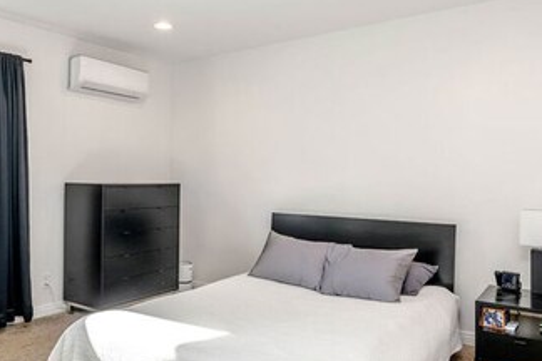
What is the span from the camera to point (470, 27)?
3592mm

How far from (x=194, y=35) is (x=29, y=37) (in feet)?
4.43

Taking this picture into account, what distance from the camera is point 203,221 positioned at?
5.01 m

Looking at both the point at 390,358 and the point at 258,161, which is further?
the point at 258,161

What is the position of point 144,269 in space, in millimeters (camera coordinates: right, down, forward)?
(-1149, 815, 4360)

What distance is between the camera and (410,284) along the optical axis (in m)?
3.33

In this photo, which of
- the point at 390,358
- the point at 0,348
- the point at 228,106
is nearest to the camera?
the point at 390,358

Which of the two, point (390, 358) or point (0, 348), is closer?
point (390, 358)

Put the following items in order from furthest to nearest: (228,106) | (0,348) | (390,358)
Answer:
(228,106)
(0,348)
(390,358)

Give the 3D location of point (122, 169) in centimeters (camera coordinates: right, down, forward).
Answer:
(-145, -10, 473)

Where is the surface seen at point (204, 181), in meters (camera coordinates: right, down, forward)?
(-0.69, 0.02, 5.01)

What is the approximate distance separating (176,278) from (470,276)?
263 centimetres

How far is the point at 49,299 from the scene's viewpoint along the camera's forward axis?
13.5 ft

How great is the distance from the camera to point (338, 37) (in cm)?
419

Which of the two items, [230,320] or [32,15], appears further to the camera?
[32,15]

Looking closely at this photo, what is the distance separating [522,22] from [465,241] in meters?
1.52

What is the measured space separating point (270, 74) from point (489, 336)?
2833 mm

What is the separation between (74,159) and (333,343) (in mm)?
3040

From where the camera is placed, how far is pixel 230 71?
15.9ft

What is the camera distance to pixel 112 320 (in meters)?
2.49

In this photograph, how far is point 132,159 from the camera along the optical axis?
4.83 m

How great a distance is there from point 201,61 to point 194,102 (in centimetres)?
43

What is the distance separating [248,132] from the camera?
471 centimetres
